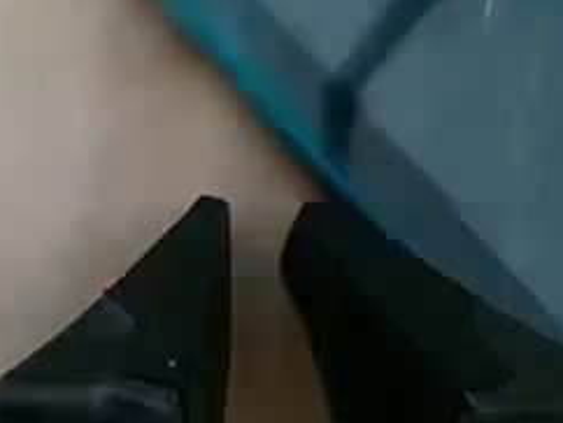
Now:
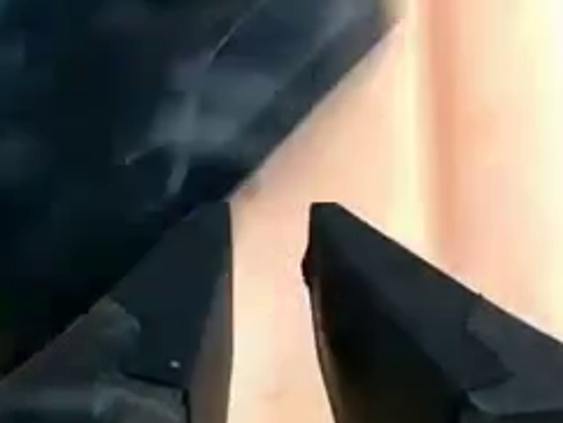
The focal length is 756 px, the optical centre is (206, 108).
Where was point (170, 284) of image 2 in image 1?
on the gripper
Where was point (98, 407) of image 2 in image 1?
on the gripper
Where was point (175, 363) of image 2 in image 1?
on the gripper
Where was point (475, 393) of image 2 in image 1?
on the gripper
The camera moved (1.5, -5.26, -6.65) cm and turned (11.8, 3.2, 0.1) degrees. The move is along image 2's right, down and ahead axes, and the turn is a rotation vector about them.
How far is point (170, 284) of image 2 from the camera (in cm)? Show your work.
Match in image 1: it moves with the camera, so can't triangulate
Depth by eye ≈ 7.7 cm
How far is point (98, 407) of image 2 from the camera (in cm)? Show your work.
Match in image 1: it moves with the camera, so can't triangulate
Depth by eye ≈ 3.4 cm
